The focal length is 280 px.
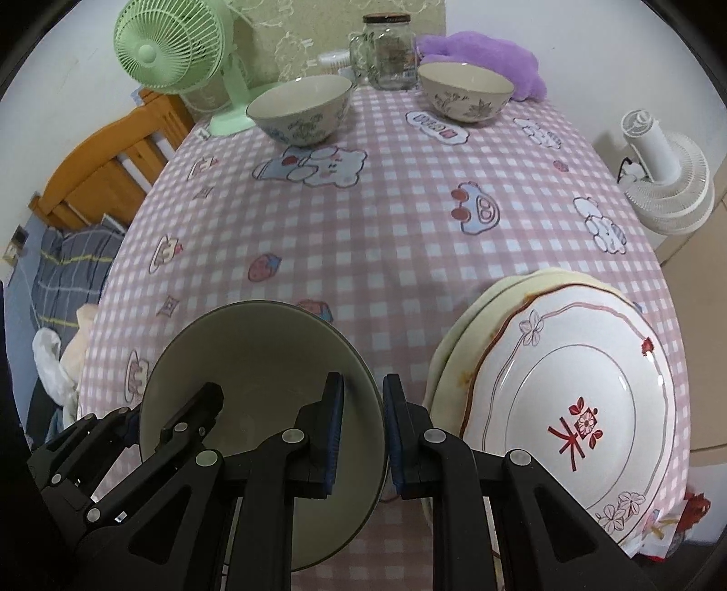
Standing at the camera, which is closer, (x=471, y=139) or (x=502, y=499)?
(x=502, y=499)

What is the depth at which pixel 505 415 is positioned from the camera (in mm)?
133

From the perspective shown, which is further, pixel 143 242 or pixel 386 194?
pixel 143 242

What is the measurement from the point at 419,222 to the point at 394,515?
0.747 ft

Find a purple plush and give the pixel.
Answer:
[482, 59]

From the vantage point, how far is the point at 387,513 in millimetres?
147

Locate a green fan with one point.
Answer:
[182, 59]

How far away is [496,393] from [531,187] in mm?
235

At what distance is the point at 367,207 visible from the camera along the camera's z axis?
24.3 centimetres

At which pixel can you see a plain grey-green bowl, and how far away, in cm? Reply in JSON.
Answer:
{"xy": [259, 359], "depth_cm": 14.0}

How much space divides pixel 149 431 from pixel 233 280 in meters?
0.154

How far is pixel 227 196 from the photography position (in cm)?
28.0

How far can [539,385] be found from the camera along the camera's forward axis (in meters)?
0.141

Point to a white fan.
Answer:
(668, 177)

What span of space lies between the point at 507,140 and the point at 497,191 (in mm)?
113

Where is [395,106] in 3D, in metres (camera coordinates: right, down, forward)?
(0.049, -0.296, 0.323)

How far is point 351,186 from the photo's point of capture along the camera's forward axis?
0.846ft

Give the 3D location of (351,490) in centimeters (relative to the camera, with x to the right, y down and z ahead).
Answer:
(-0.4, 7.5, 10.1)

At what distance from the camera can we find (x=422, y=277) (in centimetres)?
20.9

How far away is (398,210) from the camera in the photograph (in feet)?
0.782

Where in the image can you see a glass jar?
(391, 50)

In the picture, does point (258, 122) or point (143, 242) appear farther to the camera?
point (143, 242)
